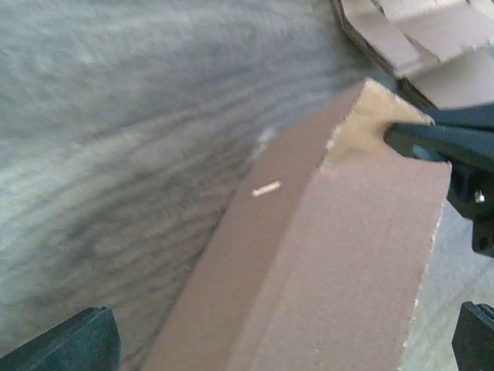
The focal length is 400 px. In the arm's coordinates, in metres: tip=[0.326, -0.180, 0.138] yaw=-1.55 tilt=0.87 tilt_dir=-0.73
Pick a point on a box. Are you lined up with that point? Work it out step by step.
Box: at (285, 331)
Going straight down, the gripper lands at: (118, 289)
Offset right in the picture ≈ 0.022 m
Offset up in the picture ≈ -0.007 m
Picture right, in the arm's axes = (cos(yaw), sin(yaw)) = (cos(-1.55), sin(-1.55)) = (0.021, -1.000)
Picture up, in the arm's axes = (-sin(yaw), cos(yaw)) = (1.000, 0.021)
Move = offset right × picture right + offset up × picture up = 0.022 × (0.021, -1.000) + (-0.007) × (1.000, 0.021) = (-0.007, -0.022) m
Goal = tip + move = (0.326, -0.180) + (-0.007, -0.022) = (0.319, -0.202) m
Length of the move = √((-0.007)² + (-0.022)²) = 0.023 m
Lined up (within 0.02 m)? 0.023 ≥ 0.02, so no
